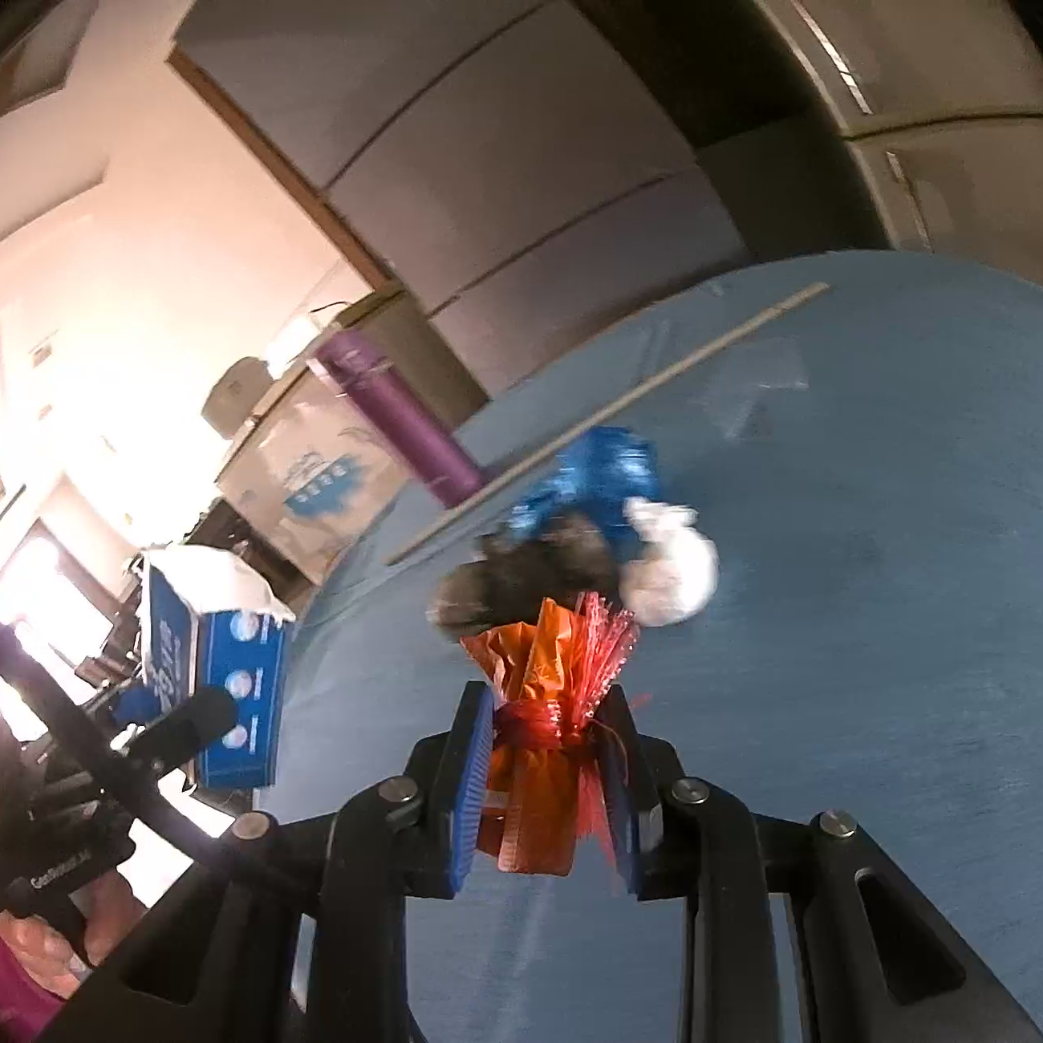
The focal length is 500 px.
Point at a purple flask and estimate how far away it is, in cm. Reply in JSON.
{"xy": [349, 356], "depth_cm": 43.9}
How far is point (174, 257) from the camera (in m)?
1.55
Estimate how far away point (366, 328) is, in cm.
102.8
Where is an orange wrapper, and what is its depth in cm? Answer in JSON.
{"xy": [549, 671], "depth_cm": 12.4}
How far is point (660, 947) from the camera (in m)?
0.14
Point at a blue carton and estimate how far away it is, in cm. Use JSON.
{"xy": [229, 650], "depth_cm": 15.8}
